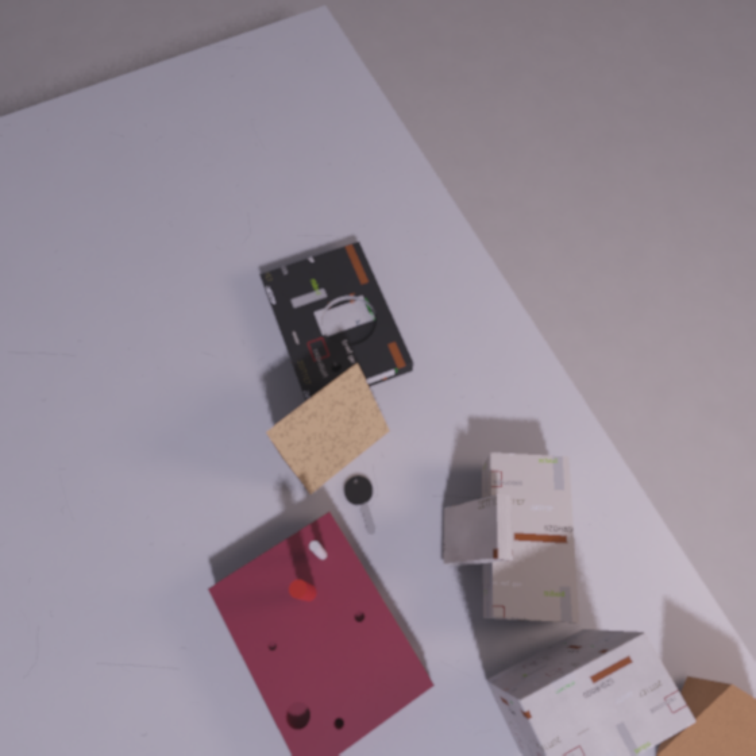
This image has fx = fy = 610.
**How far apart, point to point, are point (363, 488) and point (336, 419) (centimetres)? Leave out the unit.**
6.9

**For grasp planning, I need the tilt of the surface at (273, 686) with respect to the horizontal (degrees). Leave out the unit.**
0

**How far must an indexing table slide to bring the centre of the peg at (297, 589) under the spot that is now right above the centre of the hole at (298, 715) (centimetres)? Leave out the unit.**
8.4

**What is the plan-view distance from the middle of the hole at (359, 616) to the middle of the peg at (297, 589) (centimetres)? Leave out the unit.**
4.3

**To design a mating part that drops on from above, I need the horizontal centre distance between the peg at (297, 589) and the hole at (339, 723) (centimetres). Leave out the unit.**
9.3

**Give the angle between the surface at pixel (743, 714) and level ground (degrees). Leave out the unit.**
45

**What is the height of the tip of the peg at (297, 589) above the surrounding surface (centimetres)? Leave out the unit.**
6.5

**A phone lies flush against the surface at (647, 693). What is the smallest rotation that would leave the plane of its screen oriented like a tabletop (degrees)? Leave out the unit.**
0

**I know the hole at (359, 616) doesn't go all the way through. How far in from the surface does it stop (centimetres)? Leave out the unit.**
0.5

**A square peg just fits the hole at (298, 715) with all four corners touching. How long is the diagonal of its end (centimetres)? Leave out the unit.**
1.8

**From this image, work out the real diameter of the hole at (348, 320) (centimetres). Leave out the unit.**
5.2

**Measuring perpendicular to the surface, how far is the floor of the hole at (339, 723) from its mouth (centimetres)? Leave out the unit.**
1.3

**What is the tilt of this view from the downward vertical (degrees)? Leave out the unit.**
22

